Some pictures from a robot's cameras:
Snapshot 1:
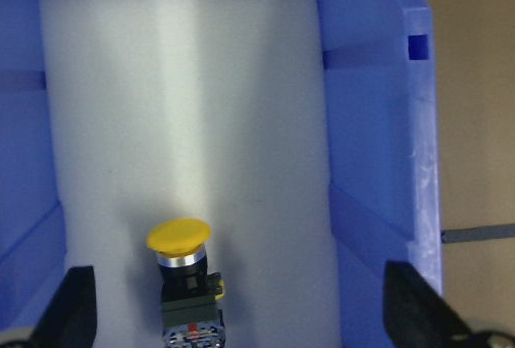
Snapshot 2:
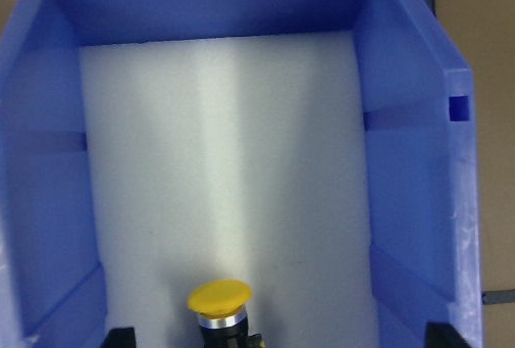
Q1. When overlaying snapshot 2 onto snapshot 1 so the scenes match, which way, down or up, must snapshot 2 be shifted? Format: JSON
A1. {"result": "up"}

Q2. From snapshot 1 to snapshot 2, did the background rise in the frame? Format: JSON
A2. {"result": "no"}

